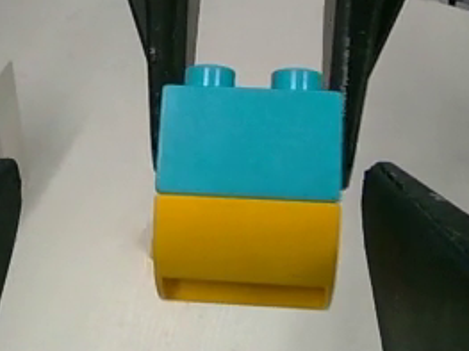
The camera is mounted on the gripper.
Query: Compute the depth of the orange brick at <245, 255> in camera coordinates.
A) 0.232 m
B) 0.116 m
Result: B)
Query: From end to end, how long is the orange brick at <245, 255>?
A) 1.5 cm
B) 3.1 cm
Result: B)
